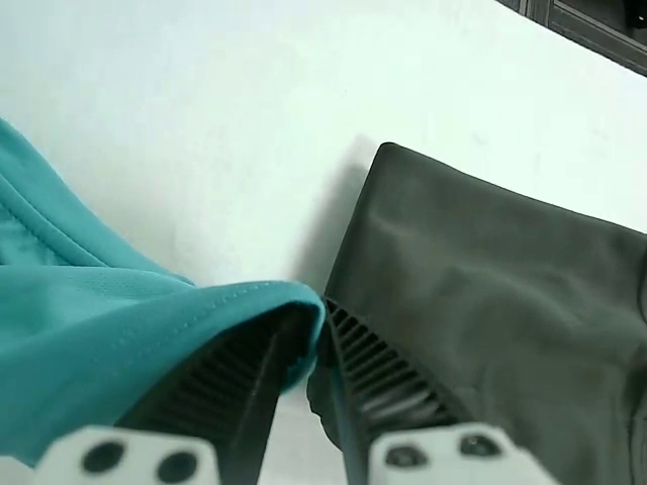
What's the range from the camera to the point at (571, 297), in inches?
9.3 in
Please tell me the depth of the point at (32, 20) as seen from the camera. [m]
0.232 m
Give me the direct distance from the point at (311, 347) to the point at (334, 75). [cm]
19.4 cm
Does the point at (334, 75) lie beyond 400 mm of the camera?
nope
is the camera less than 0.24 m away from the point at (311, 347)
yep
